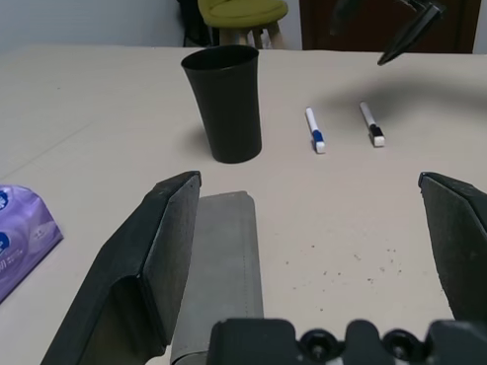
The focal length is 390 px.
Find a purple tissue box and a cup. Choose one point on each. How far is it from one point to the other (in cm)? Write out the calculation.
Purple tissue box: pixel (13, 230), depth ≈ 30.4 cm
Cup: pixel (219, 72), depth ≈ 36.7 cm
Difference in the image plane ≈ 20.9 cm
Depth difference = 36.7 - 30.4 = 6.3 cm
Distance = √(difference in the image plane² + depth difference²) = √(20.9² + 6.3²) = 21.8 cm
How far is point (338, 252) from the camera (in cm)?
31.1
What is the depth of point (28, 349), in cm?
26.4
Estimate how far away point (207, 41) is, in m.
2.271
